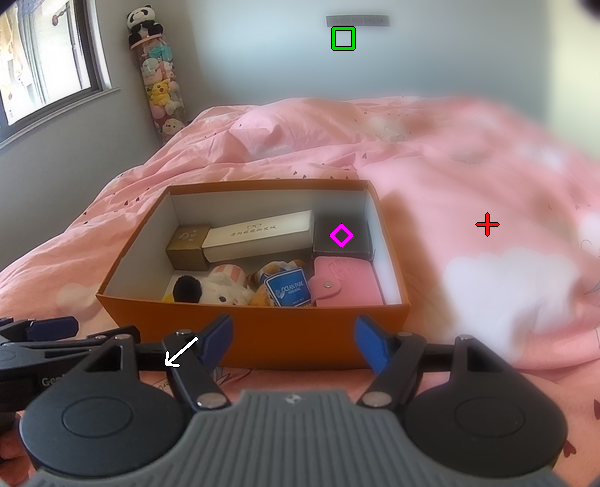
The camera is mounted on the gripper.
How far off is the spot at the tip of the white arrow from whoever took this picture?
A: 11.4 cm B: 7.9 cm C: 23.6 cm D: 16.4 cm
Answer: B
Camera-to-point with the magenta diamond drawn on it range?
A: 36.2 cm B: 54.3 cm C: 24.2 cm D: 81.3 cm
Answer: A
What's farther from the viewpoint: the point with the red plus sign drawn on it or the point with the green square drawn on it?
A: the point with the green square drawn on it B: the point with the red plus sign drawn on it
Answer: A
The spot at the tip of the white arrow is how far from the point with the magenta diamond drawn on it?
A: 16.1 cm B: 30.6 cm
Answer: B
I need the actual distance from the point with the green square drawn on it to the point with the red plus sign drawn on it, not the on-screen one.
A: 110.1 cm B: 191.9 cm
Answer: B
